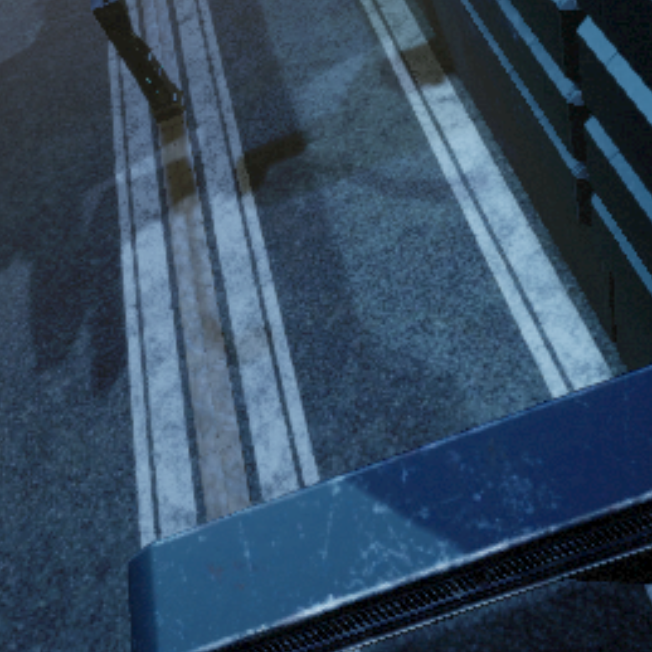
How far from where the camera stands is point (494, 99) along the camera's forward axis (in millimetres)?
10264

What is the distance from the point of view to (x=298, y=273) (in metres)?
11.3

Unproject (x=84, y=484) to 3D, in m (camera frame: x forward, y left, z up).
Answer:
(10.55, 3.04, -1.90)

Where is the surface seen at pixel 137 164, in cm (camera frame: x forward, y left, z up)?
(1347, 324, 280)

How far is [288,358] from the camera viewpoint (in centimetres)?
1062

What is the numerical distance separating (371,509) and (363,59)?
10.7m

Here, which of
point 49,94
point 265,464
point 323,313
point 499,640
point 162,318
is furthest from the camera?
point 49,94

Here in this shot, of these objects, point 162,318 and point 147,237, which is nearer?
point 162,318

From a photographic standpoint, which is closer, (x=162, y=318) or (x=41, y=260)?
(x=162, y=318)

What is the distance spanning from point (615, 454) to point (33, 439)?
9017 mm

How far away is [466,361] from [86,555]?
16.6 ft

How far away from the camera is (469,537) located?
3852 millimetres

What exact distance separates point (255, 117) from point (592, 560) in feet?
34.3

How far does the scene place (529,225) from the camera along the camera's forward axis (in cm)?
1058

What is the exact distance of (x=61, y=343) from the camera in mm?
11868

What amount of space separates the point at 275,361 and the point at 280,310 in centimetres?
76

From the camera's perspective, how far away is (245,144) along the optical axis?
510 inches

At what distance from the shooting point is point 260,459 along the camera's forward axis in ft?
33.0

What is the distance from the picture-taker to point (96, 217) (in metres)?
13.1

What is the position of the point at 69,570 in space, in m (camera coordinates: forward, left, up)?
(10.01, 3.02, -2.77)

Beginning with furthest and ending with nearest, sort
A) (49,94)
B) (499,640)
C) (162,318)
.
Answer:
(49,94)
(162,318)
(499,640)

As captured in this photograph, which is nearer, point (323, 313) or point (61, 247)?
point (323, 313)

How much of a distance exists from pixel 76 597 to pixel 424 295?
5423 millimetres
